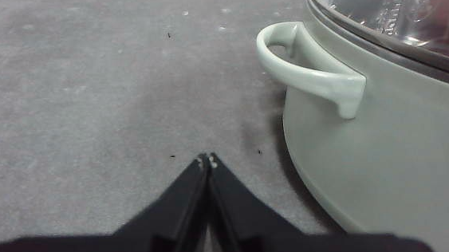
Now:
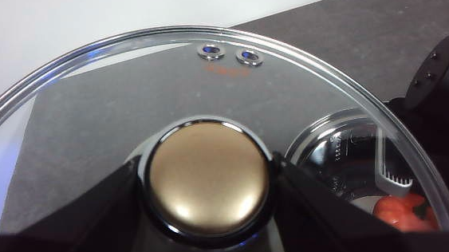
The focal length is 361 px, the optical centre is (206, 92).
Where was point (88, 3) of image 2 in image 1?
out of view
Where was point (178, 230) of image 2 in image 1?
moved
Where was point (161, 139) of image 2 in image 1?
moved
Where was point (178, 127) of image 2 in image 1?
moved
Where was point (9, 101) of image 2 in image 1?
moved
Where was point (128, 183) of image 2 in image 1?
on the gripper
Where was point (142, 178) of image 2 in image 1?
on the gripper
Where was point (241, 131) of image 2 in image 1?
moved
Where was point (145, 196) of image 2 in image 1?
on the gripper
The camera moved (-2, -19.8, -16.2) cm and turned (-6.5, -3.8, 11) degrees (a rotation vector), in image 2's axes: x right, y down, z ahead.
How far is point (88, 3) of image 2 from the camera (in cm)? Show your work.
Match in image 1: out of view, so can't triangulate
Estimated depth ≈ 75.3 cm
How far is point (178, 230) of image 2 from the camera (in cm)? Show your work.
Match in image 1: it moved, so can't triangulate
Estimated depth ≈ 9.9 cm
